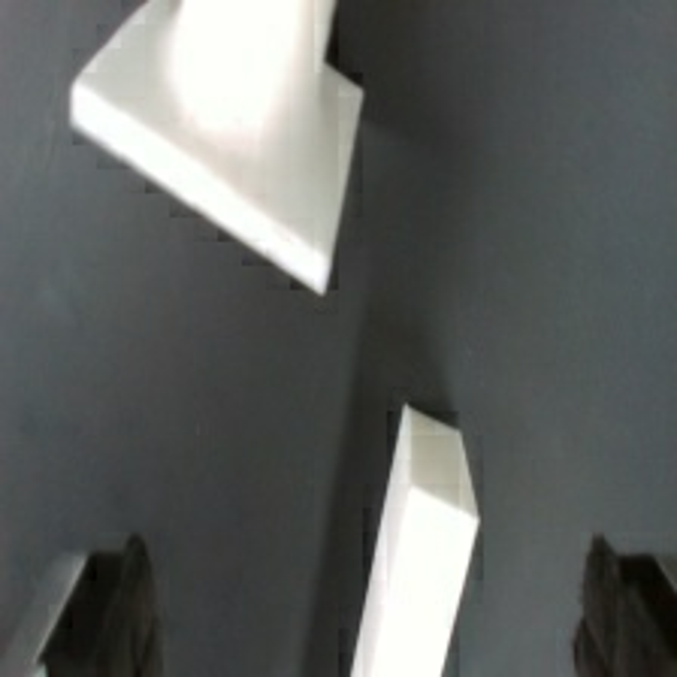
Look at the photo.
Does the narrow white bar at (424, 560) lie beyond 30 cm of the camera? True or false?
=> False.
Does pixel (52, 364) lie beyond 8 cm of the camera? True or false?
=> True.
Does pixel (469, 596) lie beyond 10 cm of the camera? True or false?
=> True.
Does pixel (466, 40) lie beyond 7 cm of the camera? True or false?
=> True.
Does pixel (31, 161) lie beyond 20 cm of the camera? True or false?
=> False.
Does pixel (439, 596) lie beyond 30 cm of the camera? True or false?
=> False.
